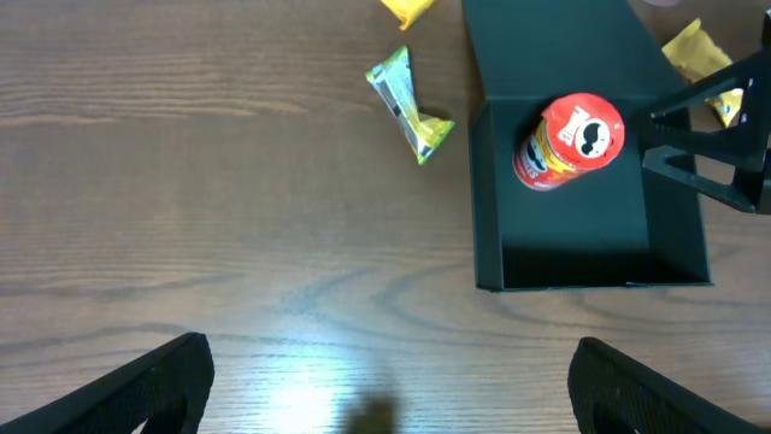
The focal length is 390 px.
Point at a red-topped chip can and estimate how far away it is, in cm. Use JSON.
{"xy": [574, 145], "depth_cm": 34.5}
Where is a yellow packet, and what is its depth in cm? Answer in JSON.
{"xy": [694, 54], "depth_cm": 43.4}
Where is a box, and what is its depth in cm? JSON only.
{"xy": [600, 233], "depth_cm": 43.3}
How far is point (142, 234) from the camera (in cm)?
42.9
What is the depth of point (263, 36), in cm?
46.1
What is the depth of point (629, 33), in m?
0.433
